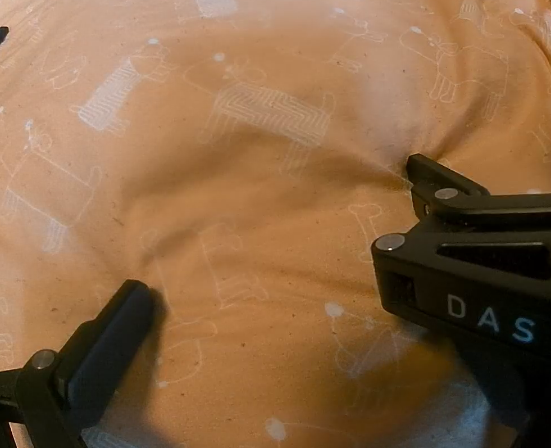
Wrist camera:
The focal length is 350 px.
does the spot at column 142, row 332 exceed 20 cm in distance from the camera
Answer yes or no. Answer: No
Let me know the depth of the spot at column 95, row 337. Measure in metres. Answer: 0.082 m
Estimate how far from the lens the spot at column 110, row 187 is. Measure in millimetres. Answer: 106 mm
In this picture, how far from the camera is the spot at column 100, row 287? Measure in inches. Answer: 4.0 in
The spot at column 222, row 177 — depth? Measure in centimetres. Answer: 10.8 cm
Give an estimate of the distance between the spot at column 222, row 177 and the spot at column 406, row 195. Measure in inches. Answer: 2.3 in
